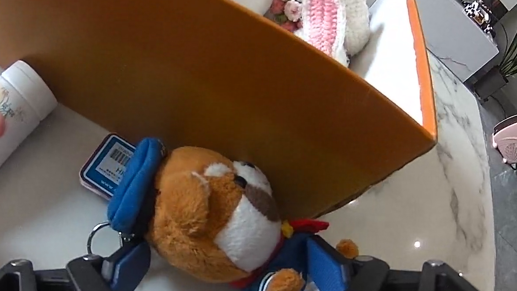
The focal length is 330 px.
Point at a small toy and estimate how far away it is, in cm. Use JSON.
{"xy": [205, 211], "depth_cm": 12.4}
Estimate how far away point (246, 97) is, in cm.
12.6
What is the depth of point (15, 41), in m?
0.148
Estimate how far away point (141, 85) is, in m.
0.142
